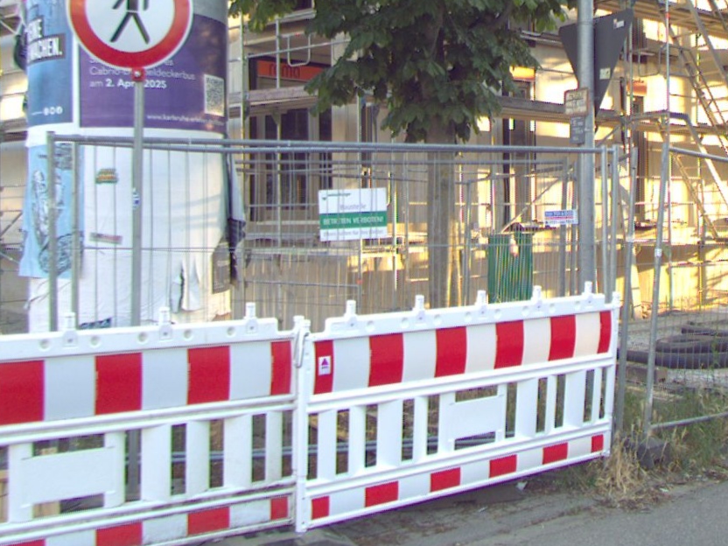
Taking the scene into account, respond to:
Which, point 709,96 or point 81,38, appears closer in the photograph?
point 81,38

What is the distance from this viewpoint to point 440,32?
739 cm

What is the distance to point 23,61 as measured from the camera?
6132 millimetres

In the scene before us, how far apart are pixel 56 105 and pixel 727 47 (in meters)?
15.7

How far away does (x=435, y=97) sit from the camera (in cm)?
743

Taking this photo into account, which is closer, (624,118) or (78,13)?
(78,13)

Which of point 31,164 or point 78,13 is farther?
point 31,164

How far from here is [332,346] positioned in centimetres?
1228

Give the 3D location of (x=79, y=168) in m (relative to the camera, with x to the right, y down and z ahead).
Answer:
(-1.77, -0.63, 5.53)

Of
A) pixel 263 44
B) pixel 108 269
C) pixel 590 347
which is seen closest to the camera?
pixel 108 269

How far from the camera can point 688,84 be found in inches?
666

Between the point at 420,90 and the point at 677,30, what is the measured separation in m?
8.77

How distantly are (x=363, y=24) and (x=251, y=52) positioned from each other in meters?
5.45

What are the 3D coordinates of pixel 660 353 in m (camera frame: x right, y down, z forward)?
(3.22, 0.83, 9.32)

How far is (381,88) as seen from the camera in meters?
7.59

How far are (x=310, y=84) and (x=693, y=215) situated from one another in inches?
482

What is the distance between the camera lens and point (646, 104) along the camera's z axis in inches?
635

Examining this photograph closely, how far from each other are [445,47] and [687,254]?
35.7 ft

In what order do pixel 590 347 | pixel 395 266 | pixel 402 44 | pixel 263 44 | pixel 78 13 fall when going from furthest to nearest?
pixel 263 44 → pixel 395 266 → pixel 590 347 → pixel 402 44 → pixel 78 13

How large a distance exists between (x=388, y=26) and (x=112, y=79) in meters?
2.21

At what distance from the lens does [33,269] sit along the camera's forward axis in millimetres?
5771

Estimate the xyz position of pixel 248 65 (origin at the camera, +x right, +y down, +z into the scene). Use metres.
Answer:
(-1.82, -3.19, 13.74)

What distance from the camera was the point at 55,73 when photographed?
5685 millimetres
